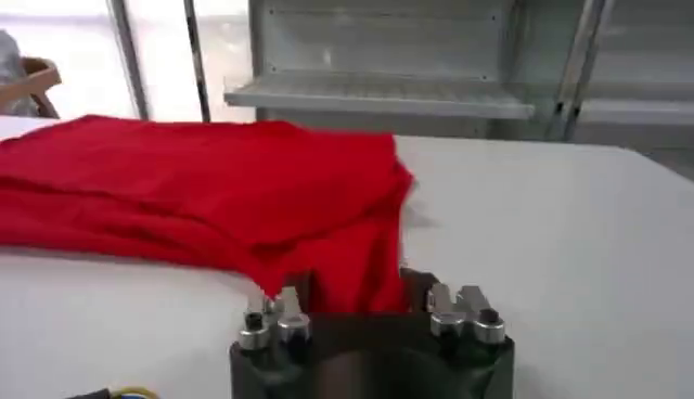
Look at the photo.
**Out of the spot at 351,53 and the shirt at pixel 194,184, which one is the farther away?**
The spot at 351,53 is more distant.

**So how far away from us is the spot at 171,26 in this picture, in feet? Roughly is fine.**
5 feet from the camera.

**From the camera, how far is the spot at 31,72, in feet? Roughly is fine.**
Somewhere near 5 feet.

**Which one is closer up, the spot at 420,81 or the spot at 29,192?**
Looks like the spot at 29,192.

